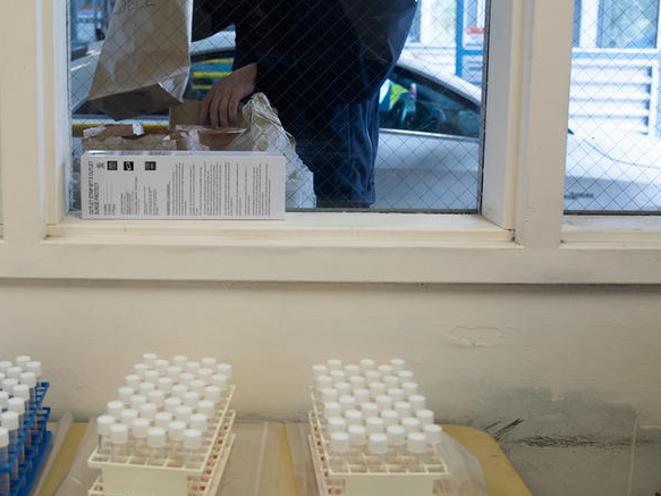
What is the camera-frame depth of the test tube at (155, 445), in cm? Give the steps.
Edges: (157, 426), (155, 464)
True size across the view ~ 4.6 cm
Size in pixels = sqrt((157 - 155)**2 + (464 - 426)**2) = 38 px
Focal length ~ 750 px
Depth = focal length * true size / size in pixels = 750 * 4.6 / 38 = 90.8 cm
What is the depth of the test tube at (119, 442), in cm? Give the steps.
Edges: (120, 422), (119, 462)
True size across the view ~ 4.8 cm
Size in pixels = sqrt((120 - 119)**2 + (462 - 422)**2) = 40 px
Depth = focal length * true size / size in pixels = 750 * 4.8 / 40 = 90.0 cm
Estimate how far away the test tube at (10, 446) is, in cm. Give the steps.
Edges: (10, 409), (12, 477)
True size across the view ~ 8.4 cm
Size in pixels = sqrt((12 - 10)**2 + (477 - 409)**2) = 68 px
Depth = focal length * true size / size in pixels = 750 * 8.4 / 68 = 92.6 cm
